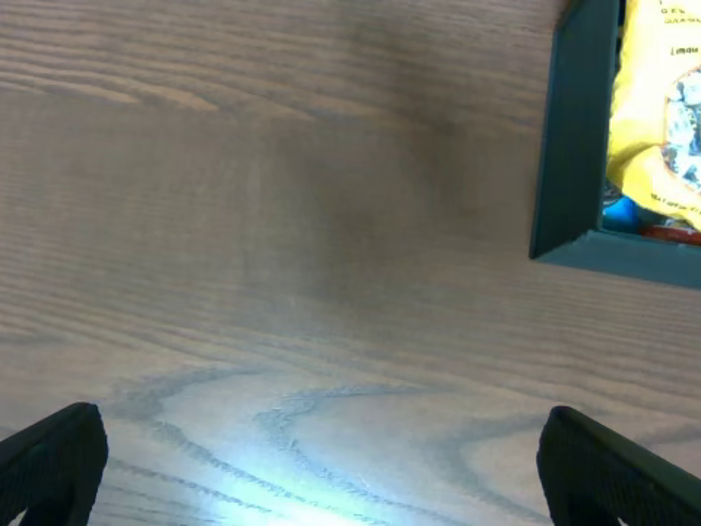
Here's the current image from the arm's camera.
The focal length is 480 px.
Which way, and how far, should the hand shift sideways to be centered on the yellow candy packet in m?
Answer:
0.211 m to the right
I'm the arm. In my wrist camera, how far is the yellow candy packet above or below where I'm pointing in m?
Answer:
0.039 m up
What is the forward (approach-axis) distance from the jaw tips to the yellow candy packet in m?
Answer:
0.205 m
